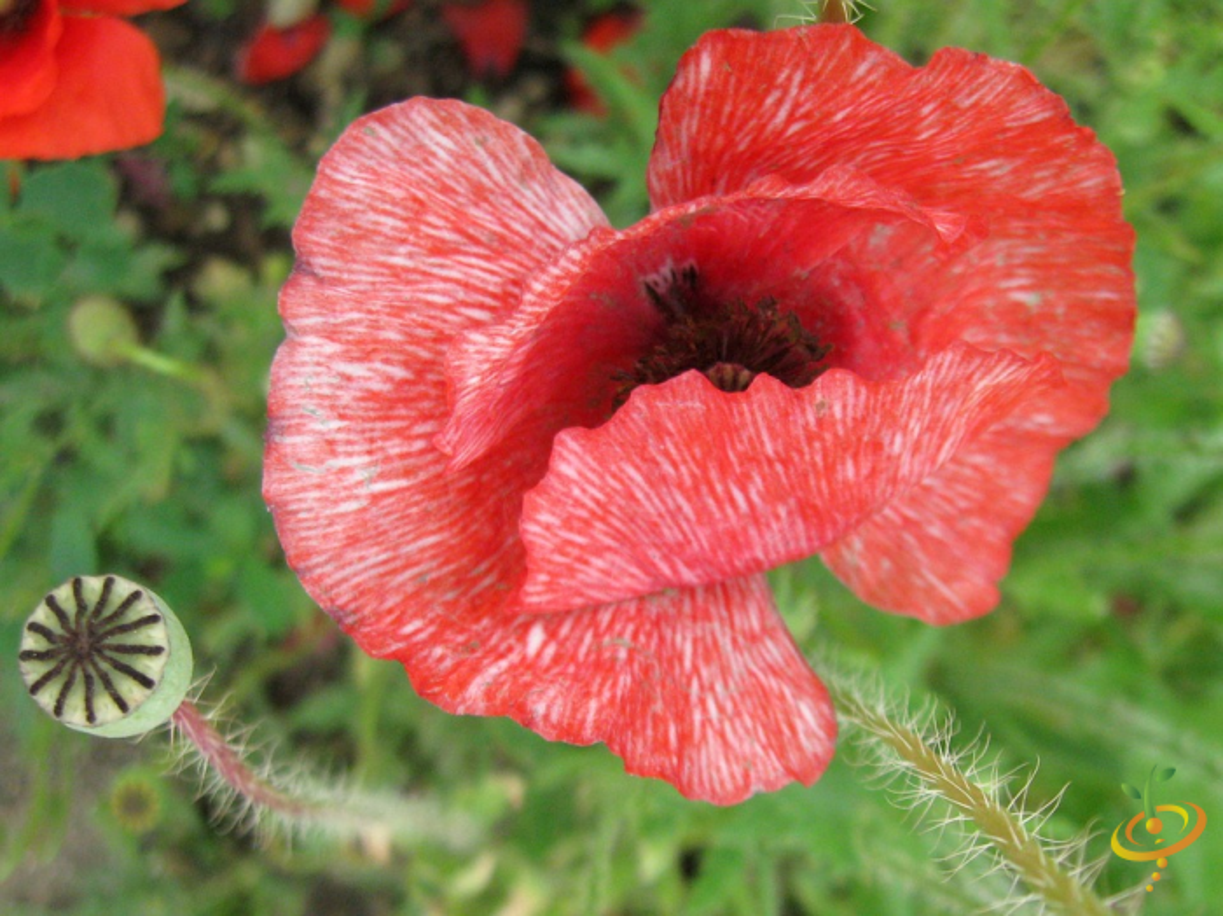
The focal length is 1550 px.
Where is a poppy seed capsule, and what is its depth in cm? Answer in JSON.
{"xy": [105, 656], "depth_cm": 11.5}
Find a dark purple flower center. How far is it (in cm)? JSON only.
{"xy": [722, 340], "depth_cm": 13.7}
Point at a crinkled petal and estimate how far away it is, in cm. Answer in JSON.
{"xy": [385, 378], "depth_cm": 12.0}
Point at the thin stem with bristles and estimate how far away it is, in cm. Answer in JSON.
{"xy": [303, 794], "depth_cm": 14.6}
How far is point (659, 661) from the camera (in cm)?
12.4
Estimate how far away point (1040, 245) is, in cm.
13.0
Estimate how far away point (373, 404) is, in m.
0.120
